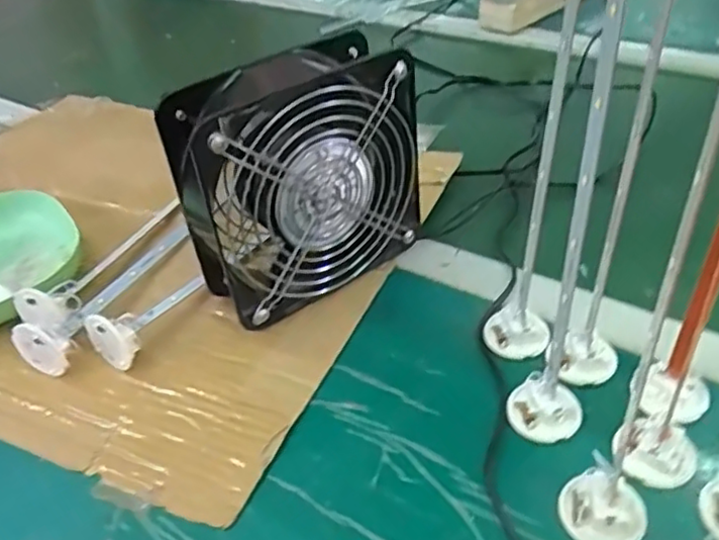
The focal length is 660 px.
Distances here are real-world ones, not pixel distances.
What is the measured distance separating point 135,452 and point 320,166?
194mm

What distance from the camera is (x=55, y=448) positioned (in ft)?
1.254

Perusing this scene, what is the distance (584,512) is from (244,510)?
0.546 ft

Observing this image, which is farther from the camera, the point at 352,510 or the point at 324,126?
the point at 324,126

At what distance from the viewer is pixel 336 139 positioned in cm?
38.9

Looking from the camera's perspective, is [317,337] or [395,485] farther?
[317,337]

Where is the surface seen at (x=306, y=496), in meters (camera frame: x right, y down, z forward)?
(-0.027, 0.117, 0.340)

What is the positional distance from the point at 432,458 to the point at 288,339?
125mm

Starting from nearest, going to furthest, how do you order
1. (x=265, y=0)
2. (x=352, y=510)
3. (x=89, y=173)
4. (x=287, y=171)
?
(x=352, y=510) → (x=287, y=171) → (x=89, y=173) → (x=265, y=0)

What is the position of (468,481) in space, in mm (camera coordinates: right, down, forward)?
(55, 108, 335)

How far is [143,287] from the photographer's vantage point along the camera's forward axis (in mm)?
476

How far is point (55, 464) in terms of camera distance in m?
0.374

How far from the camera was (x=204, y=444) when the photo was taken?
14.35 inches

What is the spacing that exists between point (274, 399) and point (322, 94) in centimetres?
17.6

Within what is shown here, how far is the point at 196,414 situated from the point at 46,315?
138 millimetres

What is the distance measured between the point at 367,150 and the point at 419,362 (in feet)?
0.440

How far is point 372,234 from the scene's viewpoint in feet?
1.453

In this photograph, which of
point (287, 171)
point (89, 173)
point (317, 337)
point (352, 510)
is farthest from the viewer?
point (89, 173)

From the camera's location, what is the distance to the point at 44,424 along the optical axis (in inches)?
15.65

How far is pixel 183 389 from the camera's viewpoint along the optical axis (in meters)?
0.398

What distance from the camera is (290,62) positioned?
16.02 inches

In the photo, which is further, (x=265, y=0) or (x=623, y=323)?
(x=265, y=0)

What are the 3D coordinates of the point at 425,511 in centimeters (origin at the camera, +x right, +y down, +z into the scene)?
(3.3, 11.9, 32.6)
